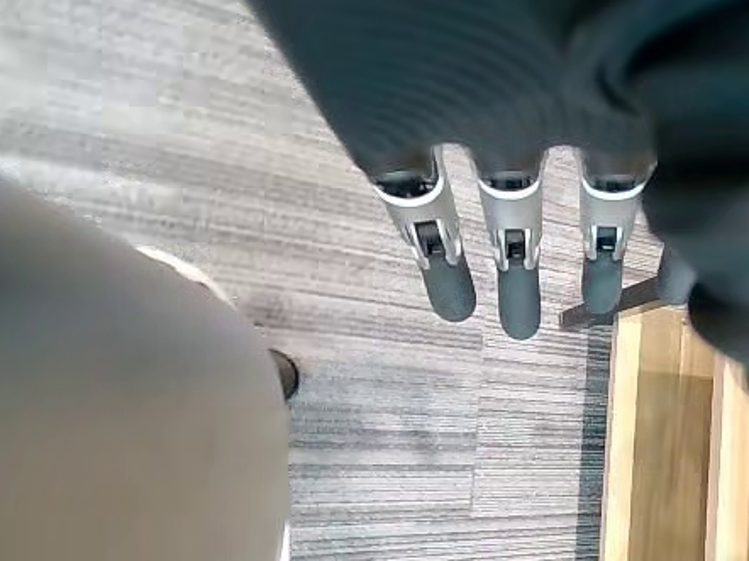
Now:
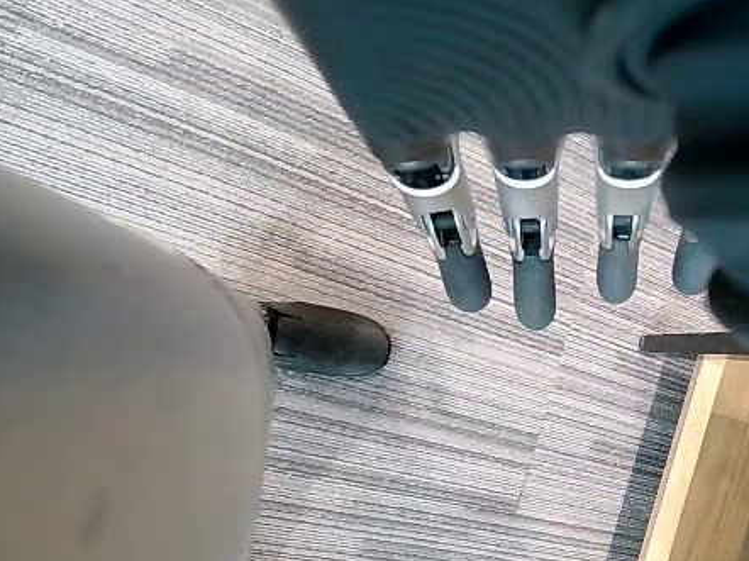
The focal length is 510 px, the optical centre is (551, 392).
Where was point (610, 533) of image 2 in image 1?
[573, 514]
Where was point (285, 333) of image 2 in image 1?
hidden
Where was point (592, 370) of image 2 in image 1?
[516, 357]
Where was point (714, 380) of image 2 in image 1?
[634, 339]
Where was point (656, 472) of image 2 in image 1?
[602, 444]
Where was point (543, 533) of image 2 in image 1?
[504, 530]
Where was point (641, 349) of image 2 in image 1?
[562, 326]
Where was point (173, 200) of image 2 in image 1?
hidden
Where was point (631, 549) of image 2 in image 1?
[596, 526]
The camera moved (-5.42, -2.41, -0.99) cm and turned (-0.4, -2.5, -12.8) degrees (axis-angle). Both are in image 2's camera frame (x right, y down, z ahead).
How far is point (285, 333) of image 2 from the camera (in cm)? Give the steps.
Same point in image 1: hidden, so can't triangulate
Depth by eye ≈ 45.6 cm
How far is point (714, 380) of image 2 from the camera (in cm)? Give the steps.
Same point in image 1: (634, 339)
Lens distortion: small
Corrected for the turn = (634, 339) rotated by (0.4, 2.5, 12.8) degrees = (667, 357)
Disparity in x = 667 - 714 = -47 px
Pixels from centre = 667 - 551 = 116 px
Depth = (focal length · move right - pixels from centre · move ahead) / disparity = (510 · (-5.42) - 116 · (-0.99)) / (-47) = (-2764.2 - (-114.84)) / (-47) = -2649.36 / (-47) = 56.4 cm
